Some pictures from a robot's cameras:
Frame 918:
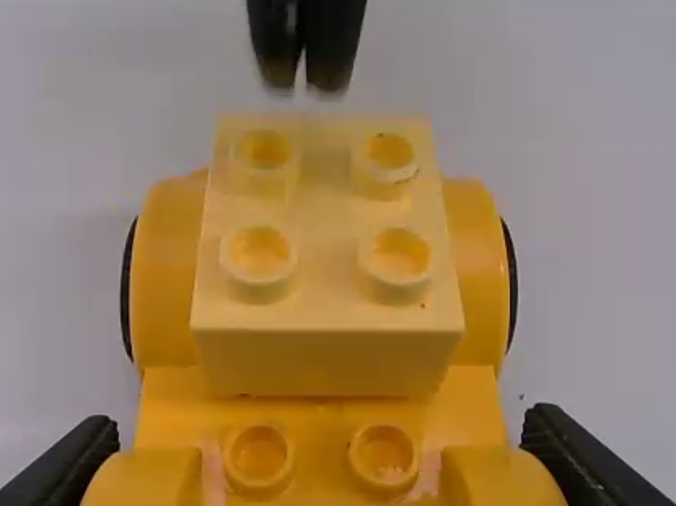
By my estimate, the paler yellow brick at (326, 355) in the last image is 0.080 m from the camera.
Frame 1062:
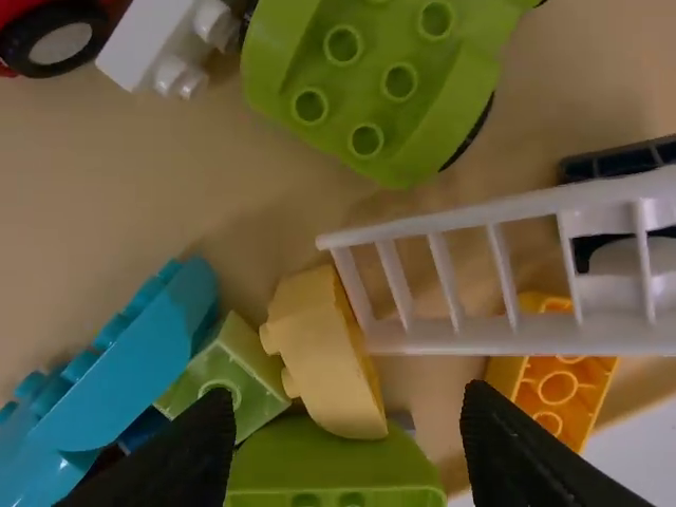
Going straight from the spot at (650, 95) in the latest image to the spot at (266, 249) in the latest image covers 0.136 m.
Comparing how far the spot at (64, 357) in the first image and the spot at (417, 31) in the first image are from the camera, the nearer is the spot at (64, 357) in the first image.
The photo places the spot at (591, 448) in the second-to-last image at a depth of 0.080 m.
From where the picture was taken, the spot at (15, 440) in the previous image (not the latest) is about 0.104 m away.
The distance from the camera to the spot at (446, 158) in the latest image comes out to 0.107 m.
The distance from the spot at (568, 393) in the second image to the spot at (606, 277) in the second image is 0.054 m.
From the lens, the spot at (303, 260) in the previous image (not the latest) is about 0.080 m away.
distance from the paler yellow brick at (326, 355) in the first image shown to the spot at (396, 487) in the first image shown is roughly 0.019 m
